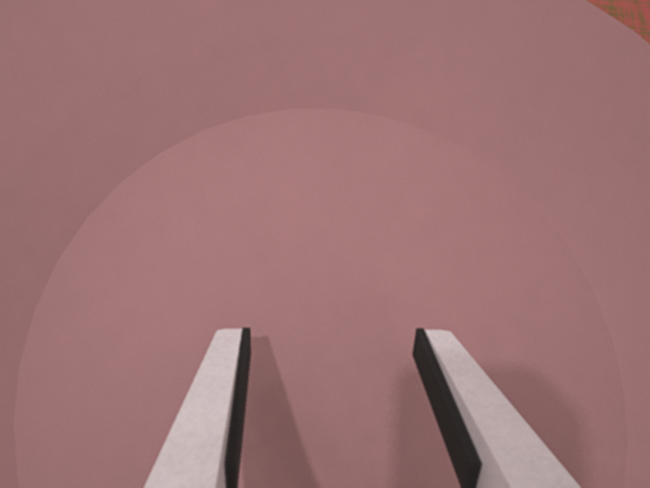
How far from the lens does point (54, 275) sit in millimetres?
102

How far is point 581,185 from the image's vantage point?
125 mm

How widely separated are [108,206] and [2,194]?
0.071ft

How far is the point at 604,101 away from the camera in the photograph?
12.8 cm

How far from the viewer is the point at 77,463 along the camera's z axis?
0.093m

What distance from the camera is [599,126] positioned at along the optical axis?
12.7 cm

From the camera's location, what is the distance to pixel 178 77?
0.115m

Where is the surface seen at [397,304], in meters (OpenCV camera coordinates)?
(0.016, 0.014, 0.113)

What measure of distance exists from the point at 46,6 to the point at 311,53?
0.063m

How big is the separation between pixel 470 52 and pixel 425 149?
28 millimetres

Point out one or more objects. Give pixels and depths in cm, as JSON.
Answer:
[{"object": "plate", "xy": [290, 220], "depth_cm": 11.4}]

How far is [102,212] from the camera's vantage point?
4.22 inches

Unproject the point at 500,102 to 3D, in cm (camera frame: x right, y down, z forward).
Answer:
(4.4, -3.6, 12.7)

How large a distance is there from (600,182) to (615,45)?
3.7 centimetres

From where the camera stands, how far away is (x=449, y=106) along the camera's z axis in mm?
127
